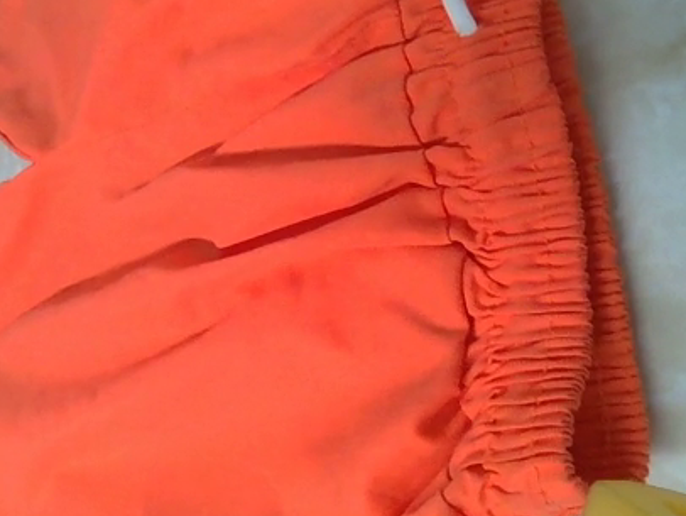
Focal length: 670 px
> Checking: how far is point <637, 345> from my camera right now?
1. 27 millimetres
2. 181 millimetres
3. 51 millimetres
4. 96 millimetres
2
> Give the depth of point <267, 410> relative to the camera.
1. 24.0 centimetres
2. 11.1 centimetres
1
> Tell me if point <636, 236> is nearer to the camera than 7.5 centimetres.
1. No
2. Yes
1
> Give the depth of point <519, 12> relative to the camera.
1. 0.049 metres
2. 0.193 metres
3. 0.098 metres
2
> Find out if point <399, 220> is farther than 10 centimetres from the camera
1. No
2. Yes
2
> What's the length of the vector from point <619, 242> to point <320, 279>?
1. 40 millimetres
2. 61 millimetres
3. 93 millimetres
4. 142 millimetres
3
